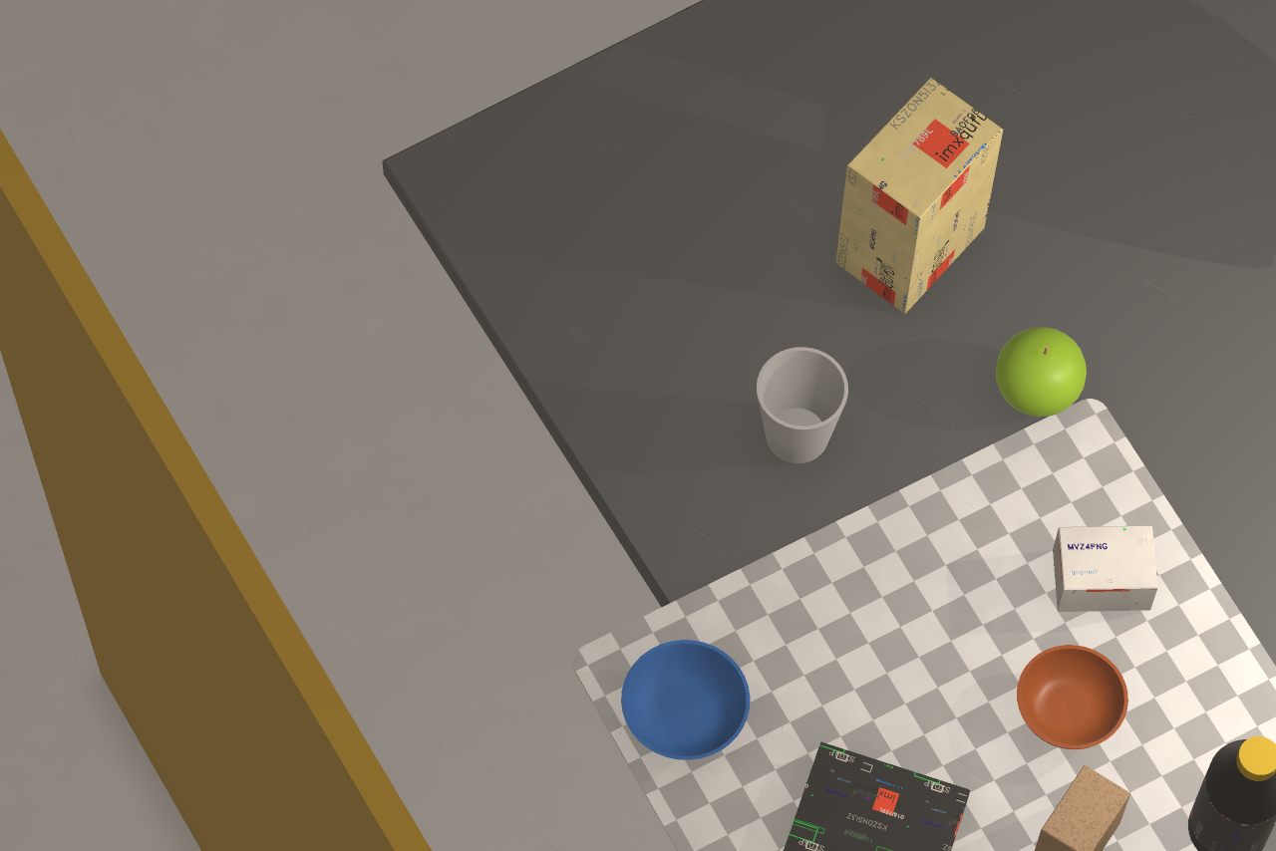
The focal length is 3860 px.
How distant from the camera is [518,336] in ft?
10.235

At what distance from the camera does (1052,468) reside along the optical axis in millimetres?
3070

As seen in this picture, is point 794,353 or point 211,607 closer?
point 211,607

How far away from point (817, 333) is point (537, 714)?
0.761m

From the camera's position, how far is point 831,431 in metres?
3.038

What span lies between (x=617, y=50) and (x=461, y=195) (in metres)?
0.190

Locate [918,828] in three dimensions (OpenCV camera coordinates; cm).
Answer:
(21.2, 30.5, 292.1)

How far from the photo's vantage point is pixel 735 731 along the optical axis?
2942 mm

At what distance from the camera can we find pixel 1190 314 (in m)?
3.134

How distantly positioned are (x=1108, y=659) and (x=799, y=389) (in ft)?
1.072

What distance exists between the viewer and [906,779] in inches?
115.66

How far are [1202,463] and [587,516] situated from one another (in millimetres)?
916

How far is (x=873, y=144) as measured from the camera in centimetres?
301.1

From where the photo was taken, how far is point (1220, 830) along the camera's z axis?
2872mm

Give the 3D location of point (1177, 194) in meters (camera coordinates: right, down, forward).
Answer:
(0.444, -0.190, 3.182)

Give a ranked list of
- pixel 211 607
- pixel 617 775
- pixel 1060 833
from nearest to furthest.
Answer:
pixel 211 607 → pixel 1060 833 → pixel 617 775
